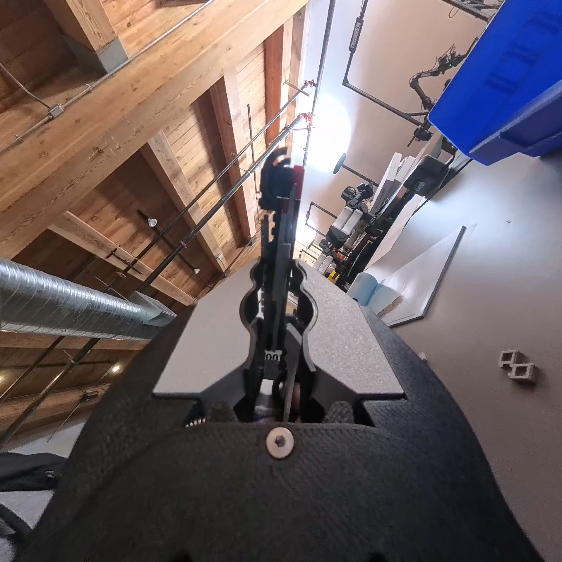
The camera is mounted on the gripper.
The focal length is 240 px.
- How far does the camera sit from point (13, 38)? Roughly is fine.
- About 156 centimeters.
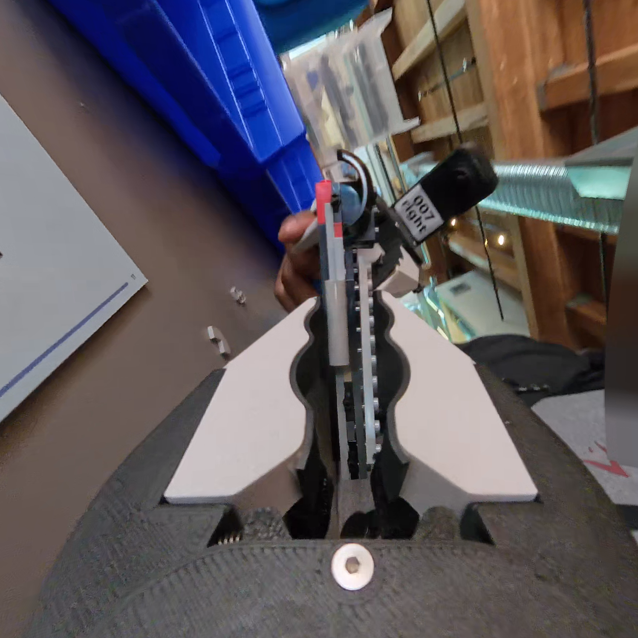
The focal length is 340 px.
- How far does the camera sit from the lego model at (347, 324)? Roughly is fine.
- About 13 centimeters.
